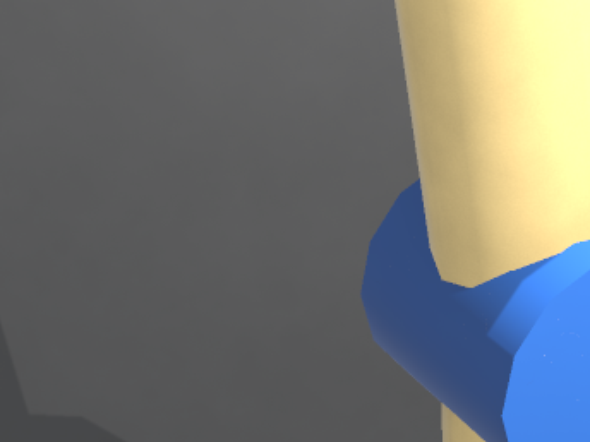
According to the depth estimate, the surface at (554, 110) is 56.7 cm from the camera.
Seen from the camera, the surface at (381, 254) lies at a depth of 65.7 cm.
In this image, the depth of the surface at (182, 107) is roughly 100.8 cm.
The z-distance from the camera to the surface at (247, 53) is 99.8 cm.
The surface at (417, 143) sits 60.9 cm from the camera.
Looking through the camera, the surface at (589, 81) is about 56.8 cm away.
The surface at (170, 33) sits 99.0 cm from the camera.
